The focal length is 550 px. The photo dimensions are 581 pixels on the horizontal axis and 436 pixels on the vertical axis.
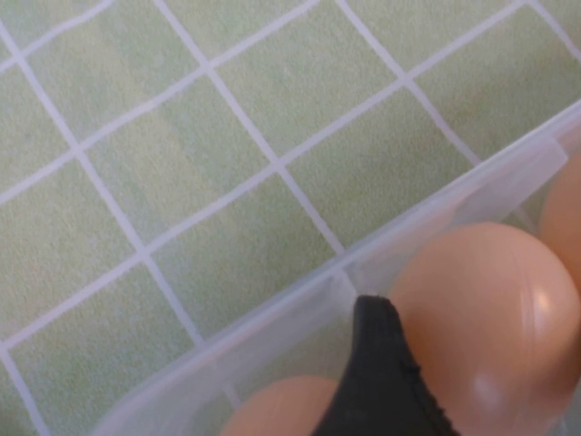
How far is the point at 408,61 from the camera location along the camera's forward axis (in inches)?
6.73

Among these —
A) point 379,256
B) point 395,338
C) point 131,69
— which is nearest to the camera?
point 395,338

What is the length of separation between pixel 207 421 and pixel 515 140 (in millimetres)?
117

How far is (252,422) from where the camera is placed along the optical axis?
119 mm

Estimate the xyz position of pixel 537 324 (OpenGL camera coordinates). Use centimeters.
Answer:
(4.7, -2.0, -10.7)

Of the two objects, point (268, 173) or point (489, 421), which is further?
point (268, 173)

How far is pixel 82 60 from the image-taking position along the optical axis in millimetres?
182

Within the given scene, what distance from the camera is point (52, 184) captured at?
0.17m

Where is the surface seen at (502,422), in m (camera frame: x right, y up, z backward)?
(0.040, -0.038, -0.107)

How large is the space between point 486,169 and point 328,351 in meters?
0.07

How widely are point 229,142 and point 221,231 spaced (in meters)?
0.03

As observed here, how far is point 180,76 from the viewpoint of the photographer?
0.579ft

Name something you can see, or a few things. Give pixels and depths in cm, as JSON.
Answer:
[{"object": "box wall", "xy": [272, 327], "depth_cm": 15.4}, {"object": "egg", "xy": [490, 327], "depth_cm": 10.8}]

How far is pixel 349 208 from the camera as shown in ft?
0.53

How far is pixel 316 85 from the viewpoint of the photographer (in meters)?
0.17

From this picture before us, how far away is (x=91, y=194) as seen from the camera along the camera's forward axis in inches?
6.64

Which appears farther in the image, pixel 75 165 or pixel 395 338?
pixel 75 165
